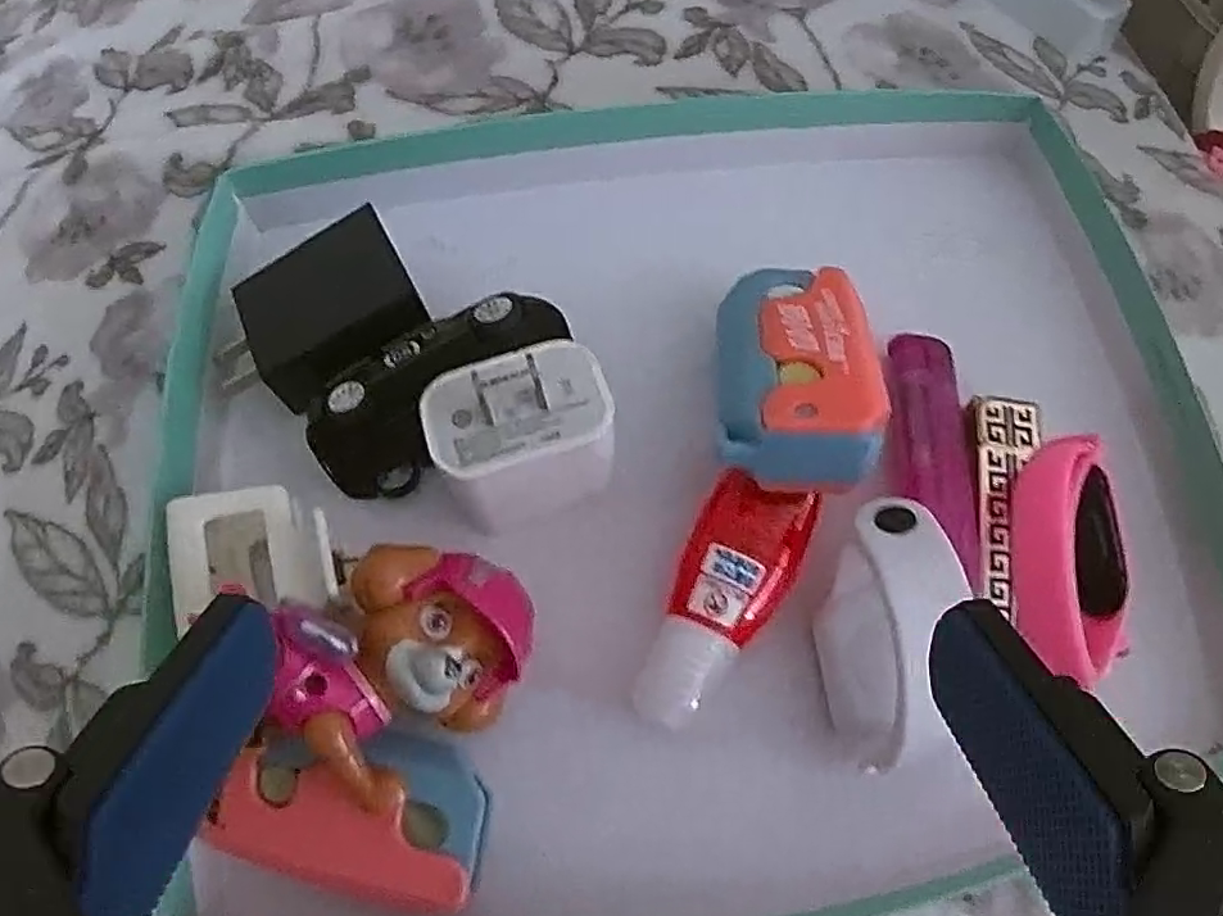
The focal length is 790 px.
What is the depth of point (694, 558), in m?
0.184
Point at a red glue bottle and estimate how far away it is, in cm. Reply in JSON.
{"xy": [732, 589], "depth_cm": 17.6}
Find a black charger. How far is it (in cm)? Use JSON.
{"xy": [327, 320], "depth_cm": 20.9}
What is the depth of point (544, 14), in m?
0.314
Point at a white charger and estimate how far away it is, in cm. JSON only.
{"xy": [520, 441], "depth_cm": 17.3}
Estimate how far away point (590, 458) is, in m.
0.182
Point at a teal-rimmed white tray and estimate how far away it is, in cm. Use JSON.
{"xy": [1176, 445], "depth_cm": 19.4}
